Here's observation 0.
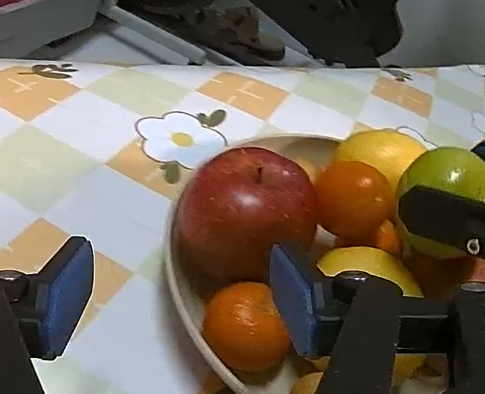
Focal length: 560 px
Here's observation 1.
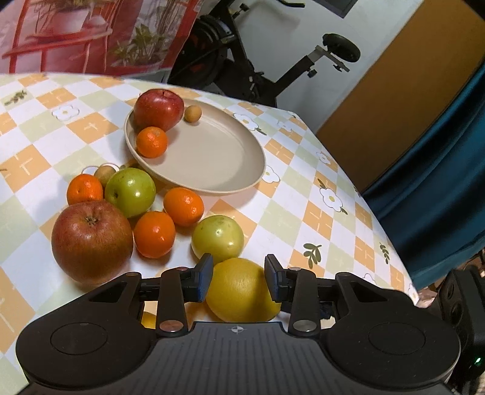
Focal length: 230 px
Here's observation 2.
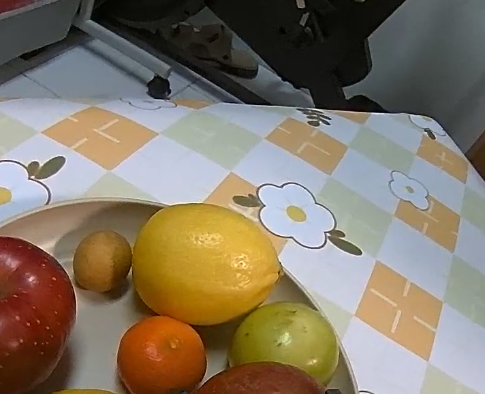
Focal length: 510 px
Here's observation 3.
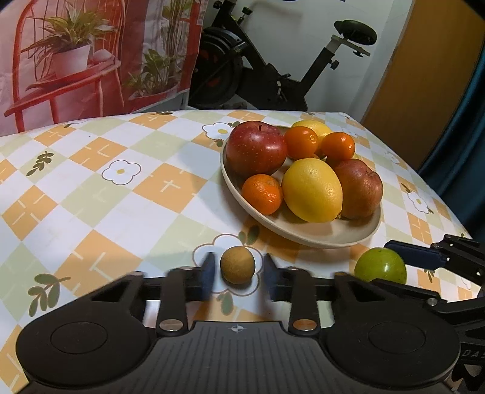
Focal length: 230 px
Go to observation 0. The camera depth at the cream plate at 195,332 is 21 cm.
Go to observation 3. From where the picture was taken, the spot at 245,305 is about 15 cm away.
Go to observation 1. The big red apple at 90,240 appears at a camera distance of 12 cm.
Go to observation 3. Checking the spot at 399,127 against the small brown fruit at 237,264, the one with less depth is the small brown fruit at 237,264.
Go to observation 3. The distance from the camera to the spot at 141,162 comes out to 23 cm.
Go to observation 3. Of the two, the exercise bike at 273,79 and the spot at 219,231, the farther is the exercise bike at 273,79.
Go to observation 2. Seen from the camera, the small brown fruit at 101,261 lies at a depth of 22 cm.
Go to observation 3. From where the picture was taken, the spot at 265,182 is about 19 cm away.
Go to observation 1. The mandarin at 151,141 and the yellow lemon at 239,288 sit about 18 cm from each other.
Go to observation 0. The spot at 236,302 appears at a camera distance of 22 cm.
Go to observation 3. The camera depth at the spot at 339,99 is 117 cm.
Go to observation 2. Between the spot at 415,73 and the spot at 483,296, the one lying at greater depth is the spot at 415,73.
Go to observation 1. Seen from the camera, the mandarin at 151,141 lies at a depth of 23 cm.
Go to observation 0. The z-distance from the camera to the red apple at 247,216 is 22 cm.
